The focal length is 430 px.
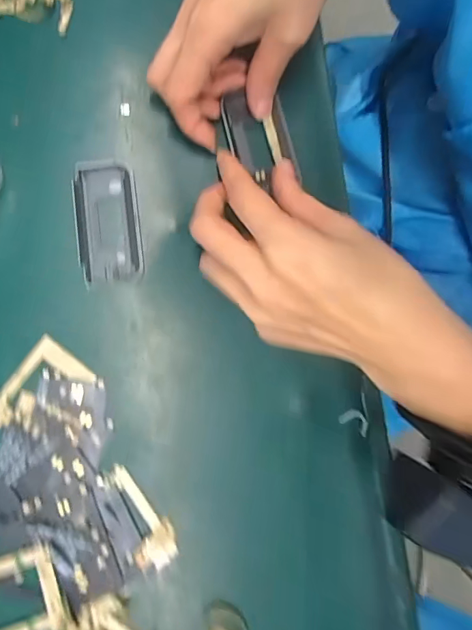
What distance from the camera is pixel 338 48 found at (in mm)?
453

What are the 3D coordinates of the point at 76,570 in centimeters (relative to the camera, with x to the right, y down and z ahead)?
(-9.1, 13.1, 26.3)

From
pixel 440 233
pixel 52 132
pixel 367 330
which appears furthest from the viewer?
pixel 440 233

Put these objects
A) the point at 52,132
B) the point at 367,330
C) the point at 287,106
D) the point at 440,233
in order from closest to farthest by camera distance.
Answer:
1. the point at 367,330
2. the point at 52,132
3. the point at 287,106
4. the point at 440,233

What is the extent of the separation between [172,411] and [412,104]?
1.044ft

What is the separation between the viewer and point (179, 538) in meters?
0.28

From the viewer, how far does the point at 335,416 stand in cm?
28.6

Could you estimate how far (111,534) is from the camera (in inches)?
10.48

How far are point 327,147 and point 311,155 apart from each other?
0.037 ft

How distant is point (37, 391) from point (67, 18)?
0.796 ft

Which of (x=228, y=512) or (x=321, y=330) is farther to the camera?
(x=228, y=512)

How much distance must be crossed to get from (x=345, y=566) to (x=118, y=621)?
0.13 metres

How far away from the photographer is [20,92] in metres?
0.24

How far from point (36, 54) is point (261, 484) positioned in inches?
12.00

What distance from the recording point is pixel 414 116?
0.36 meters

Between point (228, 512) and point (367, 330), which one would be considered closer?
point (367, 330)

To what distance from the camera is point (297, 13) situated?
197 mm

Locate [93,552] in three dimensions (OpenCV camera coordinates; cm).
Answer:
(-8.2, 12.2, 26.3)

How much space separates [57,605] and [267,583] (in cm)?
11.4

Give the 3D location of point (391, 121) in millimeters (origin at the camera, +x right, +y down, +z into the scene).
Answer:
(137, -178, 383)

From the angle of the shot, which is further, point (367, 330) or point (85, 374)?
point (85, 374)

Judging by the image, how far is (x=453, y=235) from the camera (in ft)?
1.21

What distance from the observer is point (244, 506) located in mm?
287
